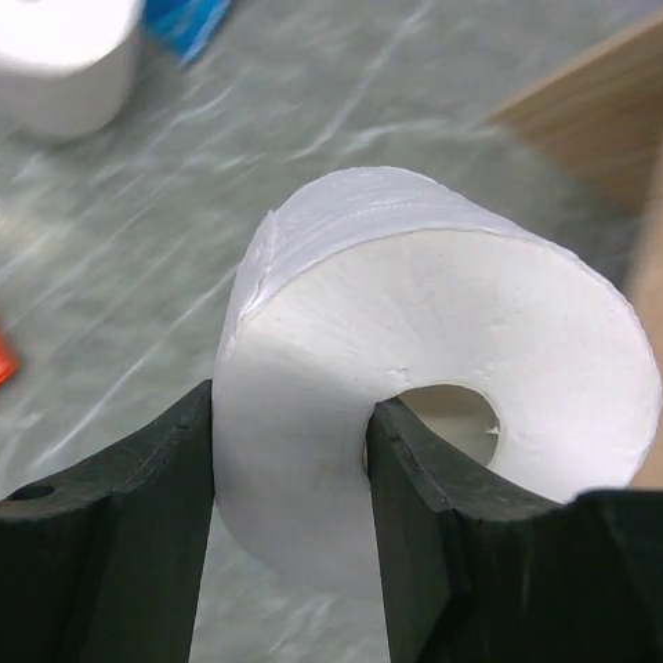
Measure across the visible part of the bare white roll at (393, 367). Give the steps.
Actual size ≈ 9.6 cm
Endpoints: (213, 449), (598, 275)
Apparent size = √((598 − 213)² + (449 − 275)²) = 422 px
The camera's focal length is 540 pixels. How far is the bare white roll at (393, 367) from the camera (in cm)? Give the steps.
Distance from the camera = focal length × actual size ÷ apparent size = 540 × 9.6 ÷ 422 = 12.3 cm
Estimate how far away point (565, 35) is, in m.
0.531
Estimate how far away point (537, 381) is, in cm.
12.7
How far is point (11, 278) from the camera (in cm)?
35.5
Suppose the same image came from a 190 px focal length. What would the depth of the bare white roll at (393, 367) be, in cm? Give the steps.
Distance from the camera = focal length × actual size ÷ apparent size = 190 × 9.6 ÷ 422 = 4.3 cm
